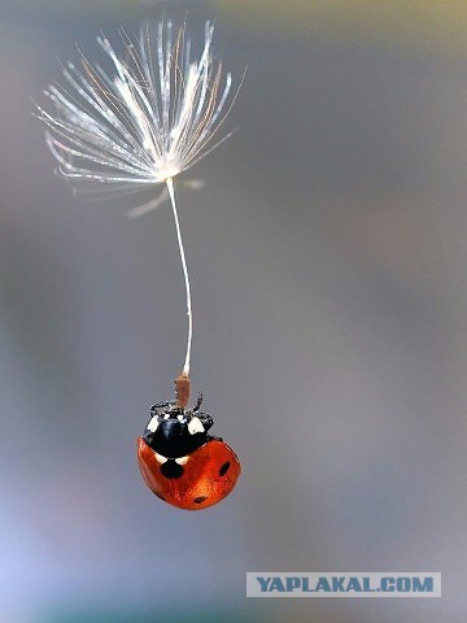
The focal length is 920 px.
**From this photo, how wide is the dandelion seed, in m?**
0.012 m

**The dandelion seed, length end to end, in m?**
0.021 m

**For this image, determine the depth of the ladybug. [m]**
0.048 m

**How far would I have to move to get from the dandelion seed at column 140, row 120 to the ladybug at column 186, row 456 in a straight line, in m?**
0.019 m

